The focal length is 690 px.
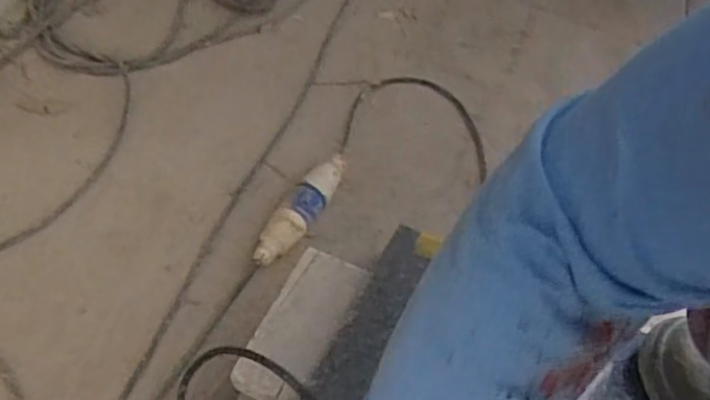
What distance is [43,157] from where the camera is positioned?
96.6 cm

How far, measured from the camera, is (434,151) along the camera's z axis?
106.1 centimetres

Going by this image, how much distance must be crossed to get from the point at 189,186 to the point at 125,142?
125 millimetres

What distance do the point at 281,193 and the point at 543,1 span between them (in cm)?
68.0

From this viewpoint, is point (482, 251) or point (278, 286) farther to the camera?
point (278, 286)

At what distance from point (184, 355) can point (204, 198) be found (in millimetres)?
237

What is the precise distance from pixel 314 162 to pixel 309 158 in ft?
0.035

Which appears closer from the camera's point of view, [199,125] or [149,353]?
[149,353]

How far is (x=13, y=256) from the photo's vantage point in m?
0.860

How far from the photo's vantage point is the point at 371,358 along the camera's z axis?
0.632 meters

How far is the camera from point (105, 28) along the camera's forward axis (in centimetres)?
121.5

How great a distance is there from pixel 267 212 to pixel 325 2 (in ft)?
1.611

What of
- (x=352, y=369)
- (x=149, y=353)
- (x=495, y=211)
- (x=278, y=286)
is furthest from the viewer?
(x=278, y=286)

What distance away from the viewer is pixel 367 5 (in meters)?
1.218

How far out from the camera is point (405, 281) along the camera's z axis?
69.0cm

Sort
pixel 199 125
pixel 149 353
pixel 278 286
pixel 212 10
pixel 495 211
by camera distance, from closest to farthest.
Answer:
pixel 495 211, pixel 149 353, pixel 278 286, pixel 199 125, pixel 212 10

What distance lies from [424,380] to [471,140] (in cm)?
78.2

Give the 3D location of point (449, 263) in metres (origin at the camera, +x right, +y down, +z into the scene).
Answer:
(0.047, 0.033, 0.357)

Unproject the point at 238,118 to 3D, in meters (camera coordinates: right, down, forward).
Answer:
(-0.183, -0.125, 1.048)

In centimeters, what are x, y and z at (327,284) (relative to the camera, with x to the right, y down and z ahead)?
(-3.1, 8.7, 69.7)

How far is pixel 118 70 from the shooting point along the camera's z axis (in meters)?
1.053

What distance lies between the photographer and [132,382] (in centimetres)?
78.2
